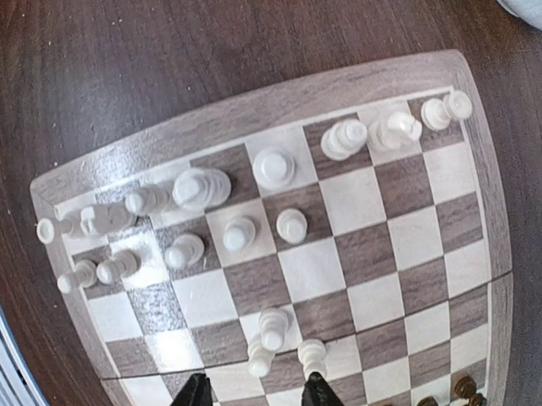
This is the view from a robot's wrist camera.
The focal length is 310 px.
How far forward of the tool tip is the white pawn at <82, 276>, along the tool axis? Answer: 7.1 cm
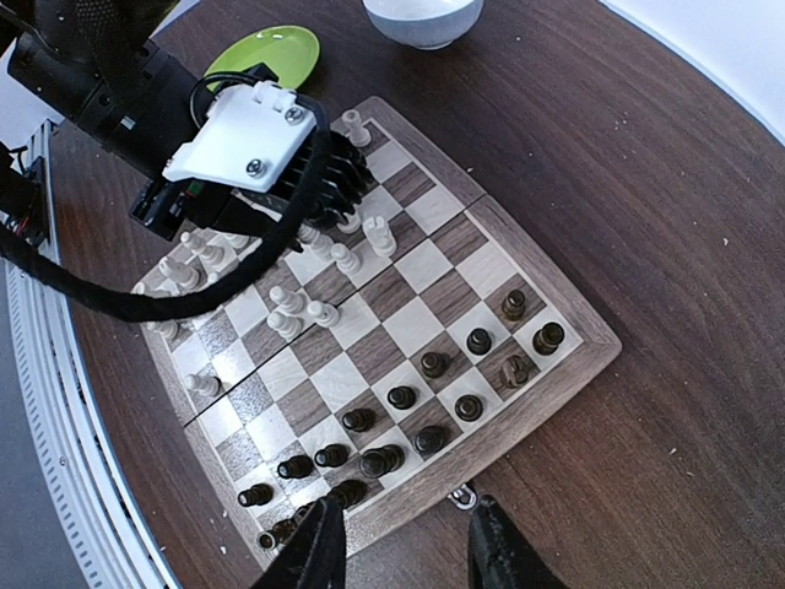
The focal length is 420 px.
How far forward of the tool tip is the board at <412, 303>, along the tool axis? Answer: 18.6 cm
